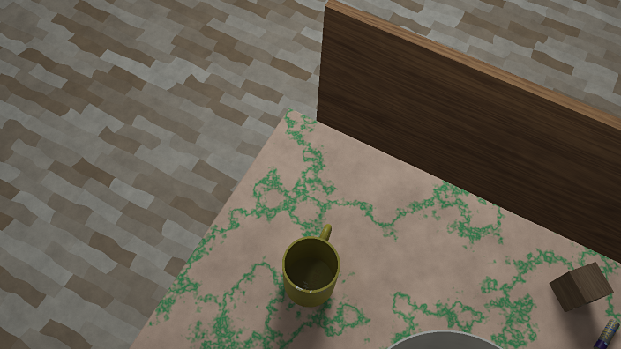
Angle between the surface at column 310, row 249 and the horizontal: 89 deg
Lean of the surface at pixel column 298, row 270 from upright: 90 deg
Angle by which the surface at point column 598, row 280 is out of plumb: 90 deg
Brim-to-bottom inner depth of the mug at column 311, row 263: 83 millimeters
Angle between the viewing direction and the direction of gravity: 26 deg
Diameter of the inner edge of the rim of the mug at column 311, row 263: 71 millimeters
